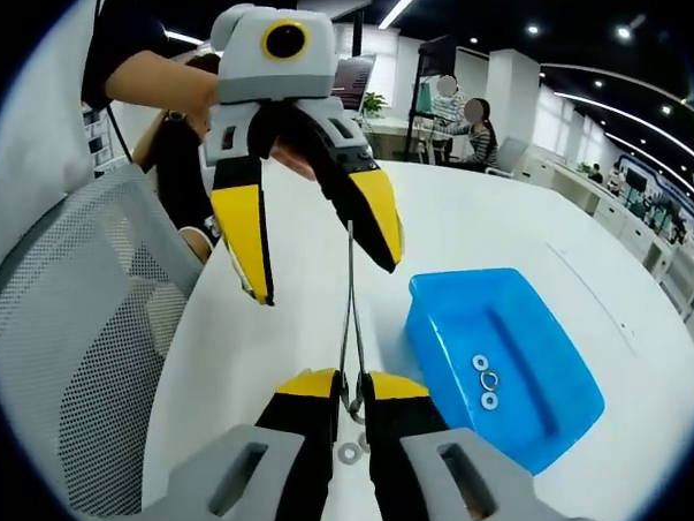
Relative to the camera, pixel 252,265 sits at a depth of 0.079 metres.
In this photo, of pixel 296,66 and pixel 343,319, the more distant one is pixel 343,319.
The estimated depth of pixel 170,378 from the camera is 0.142 metres.
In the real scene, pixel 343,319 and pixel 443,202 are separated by 0.355 metres, point to point.
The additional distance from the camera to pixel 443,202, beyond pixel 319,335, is 0.257 metres.
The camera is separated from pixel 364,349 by 0.187 metres.
